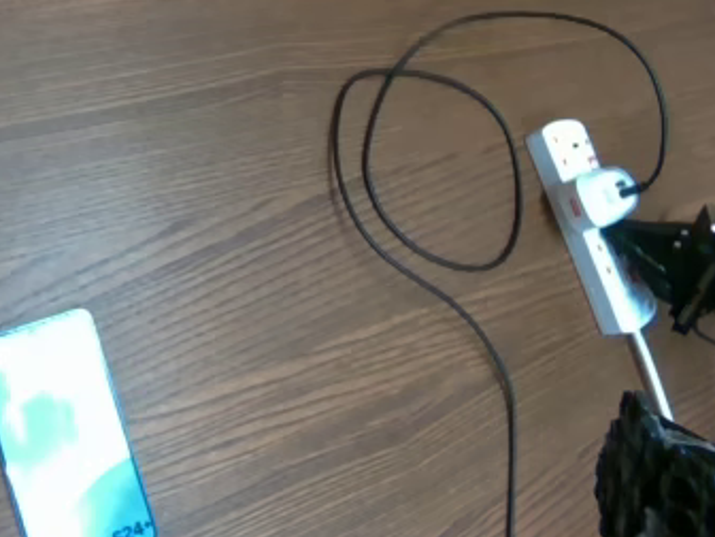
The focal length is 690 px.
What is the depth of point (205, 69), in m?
0.556
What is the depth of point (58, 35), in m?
0.512
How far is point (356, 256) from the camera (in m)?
0.570
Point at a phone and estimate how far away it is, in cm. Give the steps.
Position in the image: (77, 491)
Edge pixels: (4, 467), (124, 430)
Apparent size = √((124 - 4)² + (467 - 430)²) = 126 px
Actual size ≈ 7.4 cm
Depth = focal length · actual size / apparent size = 690 · 7.4 / 126 = 40.5 cm
